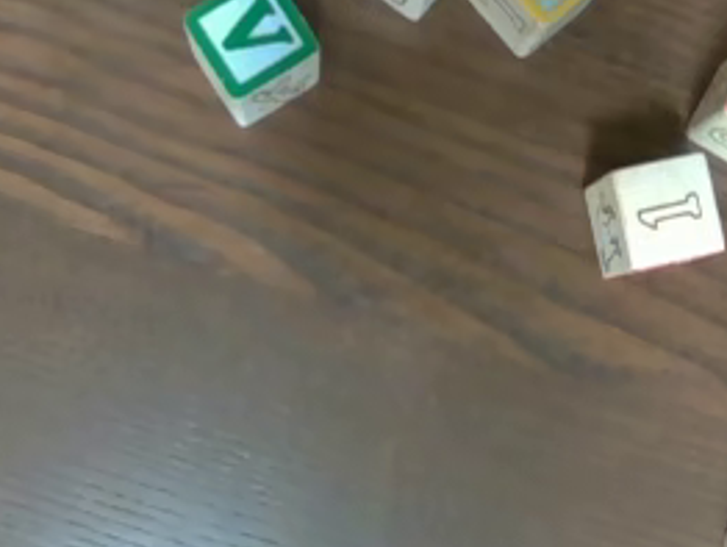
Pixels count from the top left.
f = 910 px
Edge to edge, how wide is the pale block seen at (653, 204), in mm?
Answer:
That'd be about 36 mm.
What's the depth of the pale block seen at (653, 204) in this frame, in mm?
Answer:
I'd say 264 mm.
